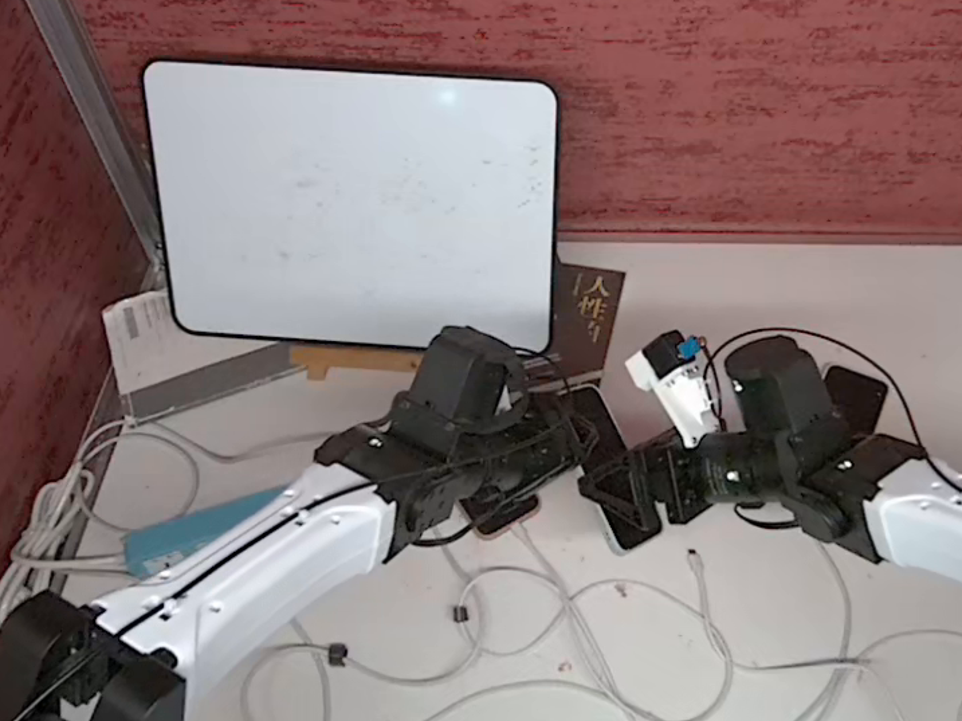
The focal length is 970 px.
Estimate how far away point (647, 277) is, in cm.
121.5
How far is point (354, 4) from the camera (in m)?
1.011
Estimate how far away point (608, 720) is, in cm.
85.5
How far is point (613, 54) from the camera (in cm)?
106.0
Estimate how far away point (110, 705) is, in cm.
42.7
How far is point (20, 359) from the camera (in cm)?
98.2
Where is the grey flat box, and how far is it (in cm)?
(164, 373), 108.8 cm
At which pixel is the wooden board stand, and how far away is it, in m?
(318, 361), 1.091 m
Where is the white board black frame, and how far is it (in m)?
(297, 203), 1.007 m
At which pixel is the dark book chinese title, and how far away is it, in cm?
(588, 296), 116.0 cm
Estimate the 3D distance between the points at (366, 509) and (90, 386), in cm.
70.1
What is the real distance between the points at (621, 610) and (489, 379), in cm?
35.0
